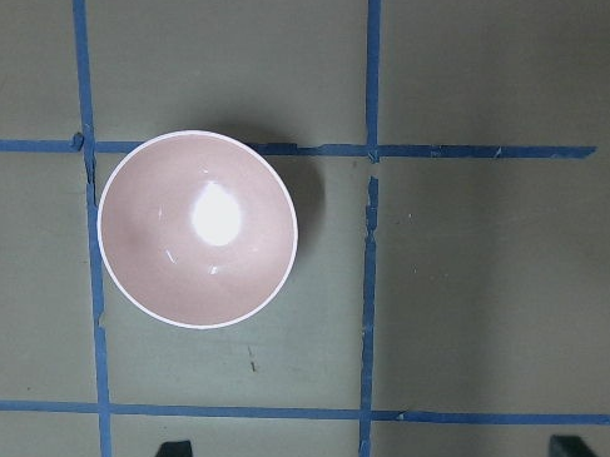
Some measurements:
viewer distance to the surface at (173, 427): 53 centimeters
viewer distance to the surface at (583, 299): 49 centimeters
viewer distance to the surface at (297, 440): 53 centimeters
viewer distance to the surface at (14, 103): 50 centimeters
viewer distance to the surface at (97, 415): 54 centimeters
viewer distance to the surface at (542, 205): 48 centimeters
